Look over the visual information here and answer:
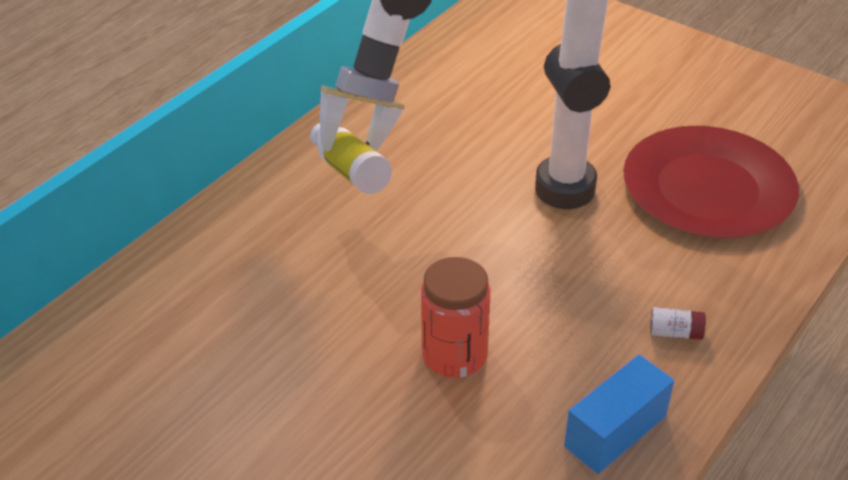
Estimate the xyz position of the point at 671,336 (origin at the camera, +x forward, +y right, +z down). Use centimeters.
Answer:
(130.3, 29.2, 11.4)

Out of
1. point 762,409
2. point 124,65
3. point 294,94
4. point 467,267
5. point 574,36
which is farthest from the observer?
point 124,65

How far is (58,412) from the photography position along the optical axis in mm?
1243

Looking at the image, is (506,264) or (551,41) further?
(551,41)

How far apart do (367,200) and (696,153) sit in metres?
0.47

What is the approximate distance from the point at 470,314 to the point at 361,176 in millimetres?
218

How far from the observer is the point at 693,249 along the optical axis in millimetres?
1422

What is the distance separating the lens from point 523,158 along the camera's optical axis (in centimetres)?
155.9

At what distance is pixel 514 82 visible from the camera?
1.69m

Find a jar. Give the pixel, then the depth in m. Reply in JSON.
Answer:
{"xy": [455, 316], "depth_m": 1.194}

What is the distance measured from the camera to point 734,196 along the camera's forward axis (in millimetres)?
1490

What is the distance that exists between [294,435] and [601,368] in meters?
0.36

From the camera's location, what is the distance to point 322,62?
161.9 centimetres

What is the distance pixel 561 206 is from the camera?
1.47m

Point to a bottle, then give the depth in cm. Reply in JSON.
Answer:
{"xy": [355, 161], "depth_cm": 128.9}

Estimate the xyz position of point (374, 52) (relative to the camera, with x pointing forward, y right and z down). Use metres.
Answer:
(1.295, -0.058, -0.220)

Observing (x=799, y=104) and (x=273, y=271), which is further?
(x=799, y=104)

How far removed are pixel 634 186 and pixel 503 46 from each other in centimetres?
39.4

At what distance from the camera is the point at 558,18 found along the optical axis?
1821mm
